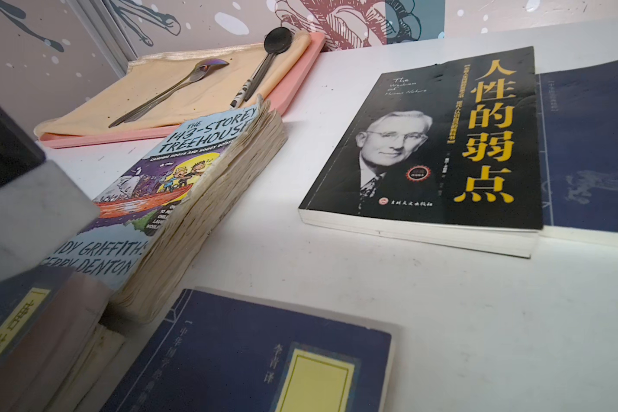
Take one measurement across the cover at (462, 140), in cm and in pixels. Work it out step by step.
Physical size ≈ 13.7 cm
Edge pixels: (336, 146), (537, 138)
Size in pixels = √((537 − 336)² + (146 − 138)²) = 201 px
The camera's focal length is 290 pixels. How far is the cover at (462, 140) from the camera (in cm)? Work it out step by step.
Distance = focal length × physical size ÷ size in pixels = 290 × 13.7 ÷ 201 = 19.8 cm
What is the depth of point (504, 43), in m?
0.318
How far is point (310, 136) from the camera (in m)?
0.271
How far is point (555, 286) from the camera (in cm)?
13.3
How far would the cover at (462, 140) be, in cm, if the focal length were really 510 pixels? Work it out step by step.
Distance = focal length × physical size ÷ size in pixels = 510 × 13.7 ÷ 201 = 34.8 cm
